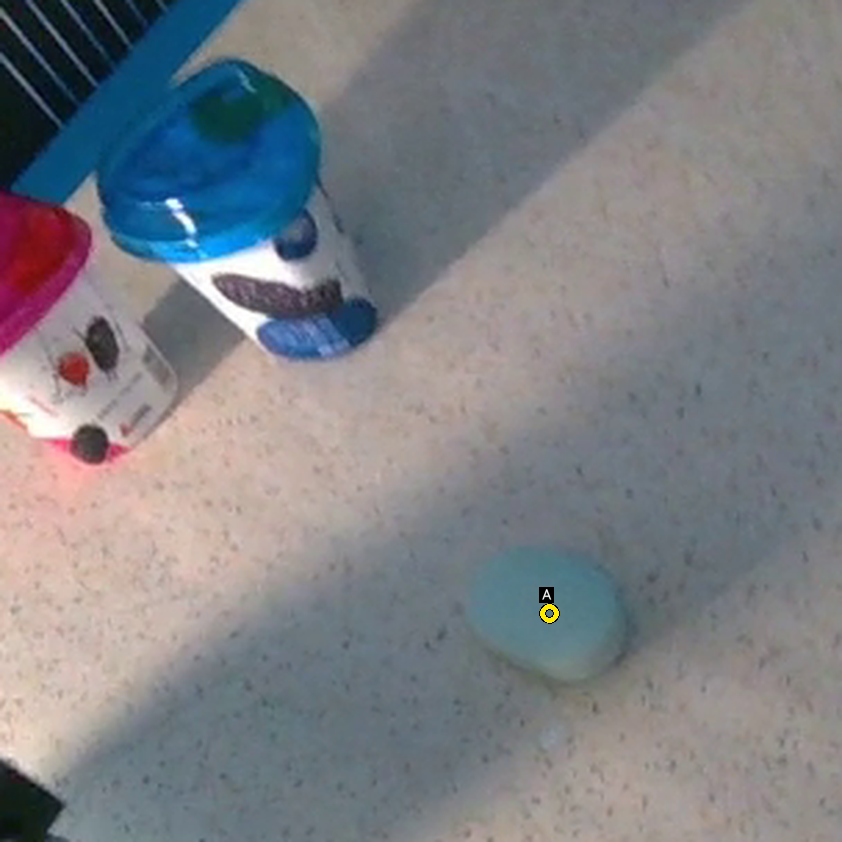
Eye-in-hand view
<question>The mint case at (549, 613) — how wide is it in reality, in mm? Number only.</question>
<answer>60</answer>
